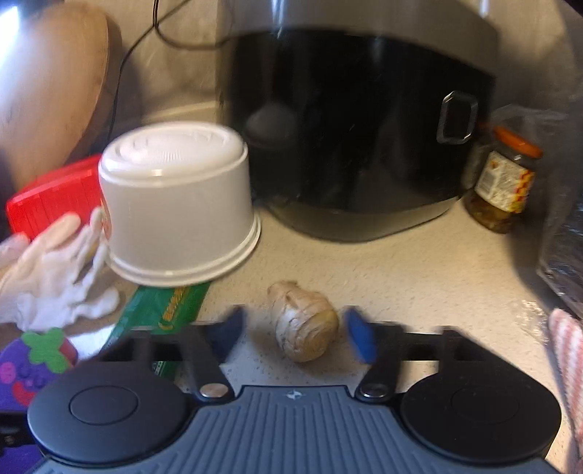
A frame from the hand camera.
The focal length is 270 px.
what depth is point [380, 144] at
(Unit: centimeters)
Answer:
17.2 cm or so.
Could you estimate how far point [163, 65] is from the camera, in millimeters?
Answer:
It's roughly 354 mm from the lens.
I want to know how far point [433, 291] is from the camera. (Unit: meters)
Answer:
Estimated at 0.198 m.
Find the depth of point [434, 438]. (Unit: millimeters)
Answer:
Maybe 37 mm.
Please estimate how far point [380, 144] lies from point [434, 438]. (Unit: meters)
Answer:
Roughly 0.175 m in a straight line.
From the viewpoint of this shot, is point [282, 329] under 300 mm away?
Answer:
Yep
